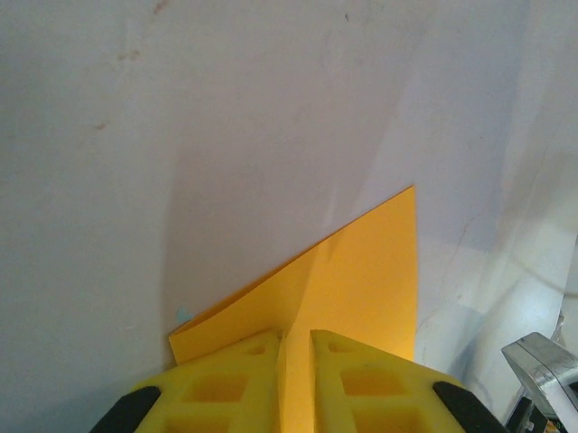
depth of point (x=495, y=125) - 7 inches
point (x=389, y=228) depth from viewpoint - 5 inches
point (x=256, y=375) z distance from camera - 3 inches
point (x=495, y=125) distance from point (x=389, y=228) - 4 inches
